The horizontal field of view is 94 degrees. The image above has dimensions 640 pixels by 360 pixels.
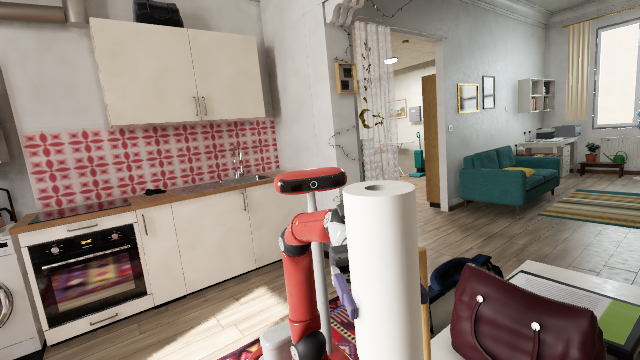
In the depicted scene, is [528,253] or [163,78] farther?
[528,253]

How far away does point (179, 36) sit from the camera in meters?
2.624

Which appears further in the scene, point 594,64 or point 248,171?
point 594,64

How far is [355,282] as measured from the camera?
400 millimetres

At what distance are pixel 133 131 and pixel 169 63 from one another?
718 millimetres

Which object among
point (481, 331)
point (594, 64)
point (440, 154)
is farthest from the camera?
point (594, 64)

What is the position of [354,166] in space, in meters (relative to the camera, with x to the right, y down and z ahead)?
(0.339, -0.133, 2.943)

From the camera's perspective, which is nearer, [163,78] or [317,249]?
[317,249]

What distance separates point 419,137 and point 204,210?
6.005 m

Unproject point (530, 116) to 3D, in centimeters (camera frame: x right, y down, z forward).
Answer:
(417.3, -125.9, 593.2)

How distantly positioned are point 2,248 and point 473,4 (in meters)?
5.773

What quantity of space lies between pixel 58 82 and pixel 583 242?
16.236 feet

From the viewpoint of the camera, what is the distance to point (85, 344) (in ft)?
6.989

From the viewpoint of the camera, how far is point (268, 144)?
11.759 ft

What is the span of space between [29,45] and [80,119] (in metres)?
0.614

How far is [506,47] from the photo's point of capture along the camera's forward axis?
5.107m

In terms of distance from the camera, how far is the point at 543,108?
588.0cm

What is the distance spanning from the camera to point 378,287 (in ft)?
1.216

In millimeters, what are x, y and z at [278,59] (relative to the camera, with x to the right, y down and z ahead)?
(-457, -1326, 3293)

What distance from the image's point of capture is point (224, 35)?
2854 mm

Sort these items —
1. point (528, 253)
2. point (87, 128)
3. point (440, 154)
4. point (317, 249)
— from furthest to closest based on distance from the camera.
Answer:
1. point (440, 154)
2. point (528, 253)
3. point (87, 128)
4. point (317, 249)

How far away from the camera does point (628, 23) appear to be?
5178 mm

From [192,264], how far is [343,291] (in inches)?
98.76
